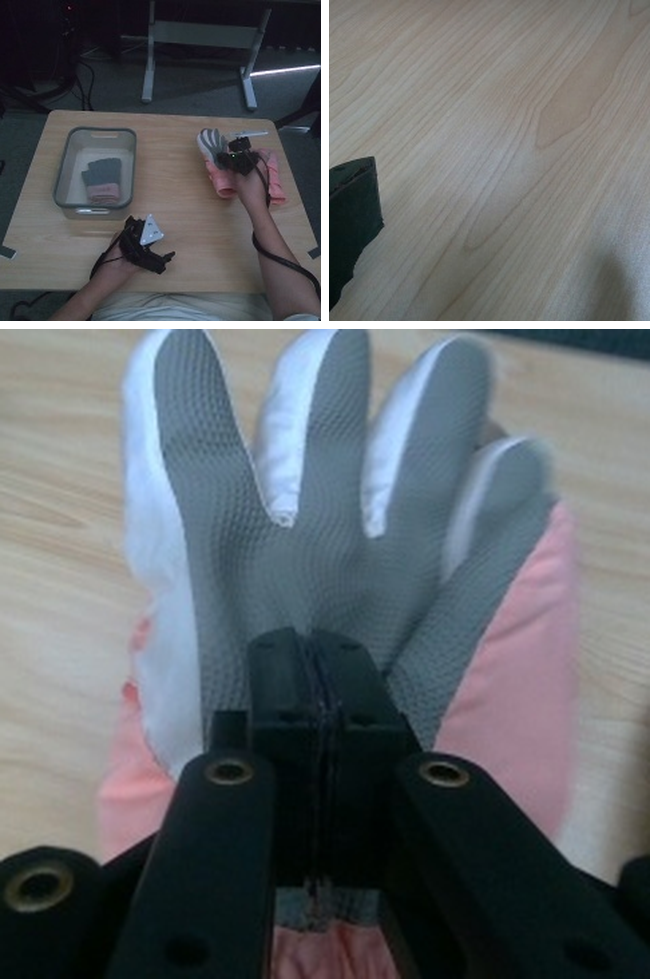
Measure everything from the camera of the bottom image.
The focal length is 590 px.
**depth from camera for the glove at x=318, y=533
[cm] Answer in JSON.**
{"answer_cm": 15.3}

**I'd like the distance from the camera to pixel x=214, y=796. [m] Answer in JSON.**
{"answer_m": 0.066}

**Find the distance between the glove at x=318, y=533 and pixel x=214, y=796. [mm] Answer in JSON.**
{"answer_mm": 100}

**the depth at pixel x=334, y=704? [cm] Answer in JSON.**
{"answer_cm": 8.4}

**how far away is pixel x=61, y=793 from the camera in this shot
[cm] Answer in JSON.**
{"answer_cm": 19.0}

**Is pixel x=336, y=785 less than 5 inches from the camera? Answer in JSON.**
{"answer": true}

